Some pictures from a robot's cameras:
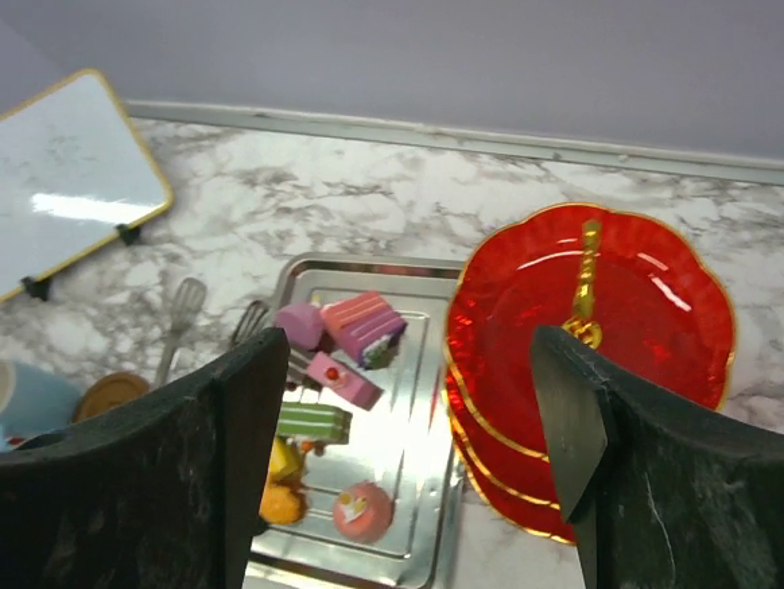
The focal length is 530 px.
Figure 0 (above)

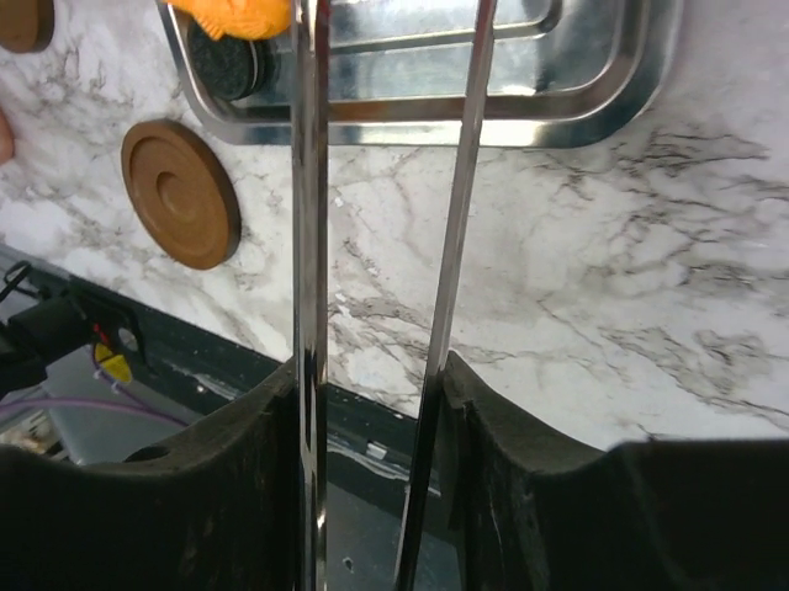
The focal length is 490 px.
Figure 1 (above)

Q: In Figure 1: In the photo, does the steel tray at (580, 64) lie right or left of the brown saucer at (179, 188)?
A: right
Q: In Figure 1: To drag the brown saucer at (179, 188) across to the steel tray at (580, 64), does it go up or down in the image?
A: up
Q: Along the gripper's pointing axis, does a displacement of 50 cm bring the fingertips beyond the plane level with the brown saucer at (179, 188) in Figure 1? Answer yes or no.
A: yes
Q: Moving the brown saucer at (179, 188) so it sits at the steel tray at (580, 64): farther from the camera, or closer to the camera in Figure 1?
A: closer
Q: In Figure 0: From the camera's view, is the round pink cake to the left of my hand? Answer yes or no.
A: yes
